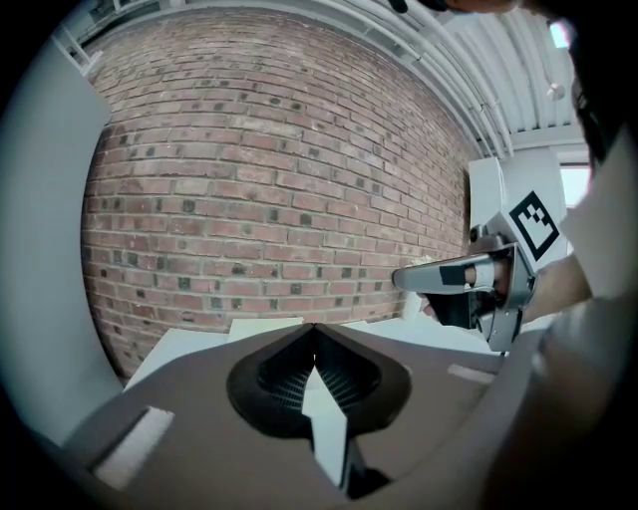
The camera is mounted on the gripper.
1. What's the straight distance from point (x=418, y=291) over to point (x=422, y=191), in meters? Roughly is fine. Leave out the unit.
0.83
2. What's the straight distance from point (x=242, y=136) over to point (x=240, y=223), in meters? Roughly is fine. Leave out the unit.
0.29
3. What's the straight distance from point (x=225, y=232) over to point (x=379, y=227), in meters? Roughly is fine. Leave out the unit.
0.58
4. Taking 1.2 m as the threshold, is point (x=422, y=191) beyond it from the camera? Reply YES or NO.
NO
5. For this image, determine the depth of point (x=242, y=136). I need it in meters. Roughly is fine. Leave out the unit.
0.38
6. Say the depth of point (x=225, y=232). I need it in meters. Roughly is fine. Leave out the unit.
0.41
